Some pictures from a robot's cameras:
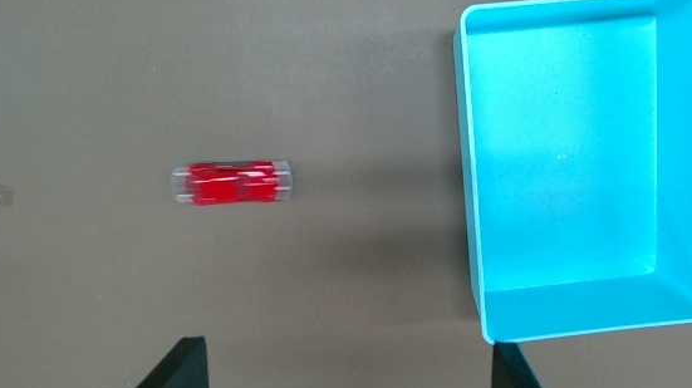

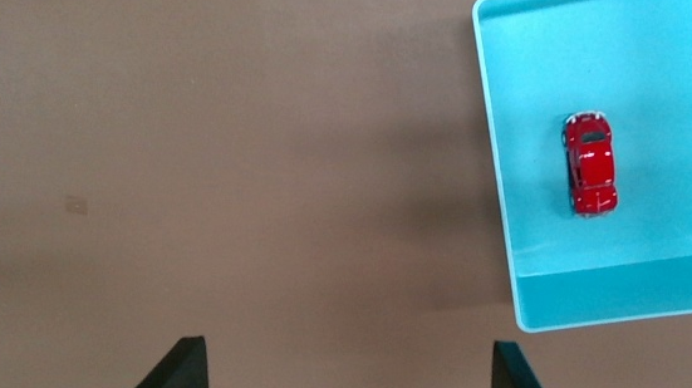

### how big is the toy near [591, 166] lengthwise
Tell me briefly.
Best guess, 11 centimeters.

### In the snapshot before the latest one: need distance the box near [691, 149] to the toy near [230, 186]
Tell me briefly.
Roughly 49 centimeters.

